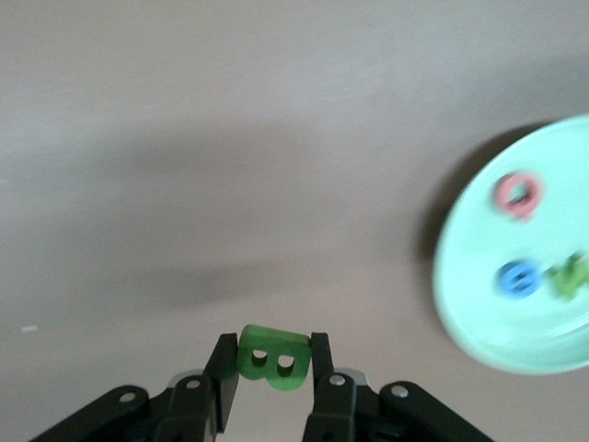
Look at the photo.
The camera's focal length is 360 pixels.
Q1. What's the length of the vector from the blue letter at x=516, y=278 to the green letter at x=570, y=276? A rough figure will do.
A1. They're about 5 cm apart.

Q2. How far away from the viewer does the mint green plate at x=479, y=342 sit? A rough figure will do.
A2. It's roughly 28 cm from the lens.

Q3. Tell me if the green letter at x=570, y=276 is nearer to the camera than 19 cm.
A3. no

